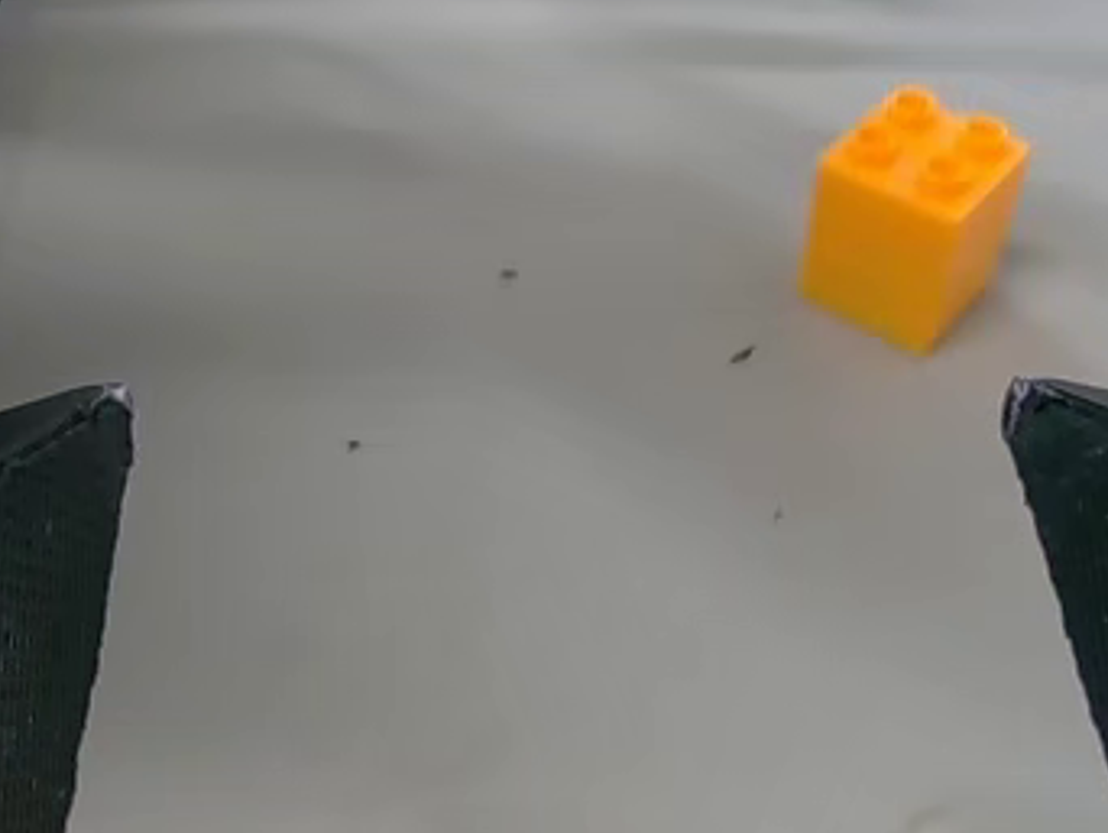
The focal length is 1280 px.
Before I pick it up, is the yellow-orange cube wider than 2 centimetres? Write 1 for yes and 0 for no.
1
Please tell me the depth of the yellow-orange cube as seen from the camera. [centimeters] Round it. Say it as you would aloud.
Twenty-four centimetres.
